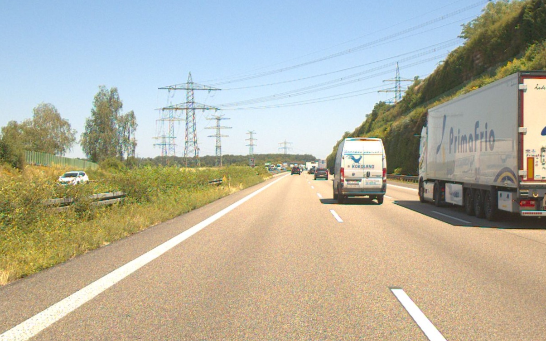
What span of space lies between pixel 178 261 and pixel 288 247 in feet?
9.29

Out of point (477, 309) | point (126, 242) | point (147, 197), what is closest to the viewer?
point (477, 309)

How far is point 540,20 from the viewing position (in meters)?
66.0

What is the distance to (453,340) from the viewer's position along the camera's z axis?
6479 millimetres

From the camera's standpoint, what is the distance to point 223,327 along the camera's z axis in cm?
705

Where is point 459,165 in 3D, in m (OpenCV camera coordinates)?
(6.72, -0.17, 26.12)

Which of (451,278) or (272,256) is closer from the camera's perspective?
(451,278)

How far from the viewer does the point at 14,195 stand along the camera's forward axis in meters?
13.1

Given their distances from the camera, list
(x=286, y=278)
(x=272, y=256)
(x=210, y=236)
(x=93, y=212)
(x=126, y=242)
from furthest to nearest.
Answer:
(x=93, y=212) → (x=210, y=236) → (x=126, y=242) → (x=272, y=256) → (x=286, y=278)

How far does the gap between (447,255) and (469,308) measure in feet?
15.9

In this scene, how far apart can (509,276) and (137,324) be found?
5690mm

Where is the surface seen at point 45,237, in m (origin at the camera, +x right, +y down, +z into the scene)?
(-4.11, 1.16, 13.40)

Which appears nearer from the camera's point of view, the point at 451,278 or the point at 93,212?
the point at 451,278

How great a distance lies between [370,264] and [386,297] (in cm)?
297

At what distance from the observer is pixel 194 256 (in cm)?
1264

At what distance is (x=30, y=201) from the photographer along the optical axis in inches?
568

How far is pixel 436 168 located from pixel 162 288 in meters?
22.8

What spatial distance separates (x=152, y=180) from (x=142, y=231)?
716cm

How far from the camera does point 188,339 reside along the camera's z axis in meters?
6.59

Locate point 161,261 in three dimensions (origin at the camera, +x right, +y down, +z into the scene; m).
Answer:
(-1.80, 1.40, 11.89)

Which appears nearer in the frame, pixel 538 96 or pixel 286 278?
pixel 286 278

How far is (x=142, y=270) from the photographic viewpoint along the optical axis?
10.9 meters

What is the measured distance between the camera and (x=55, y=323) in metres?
7.36
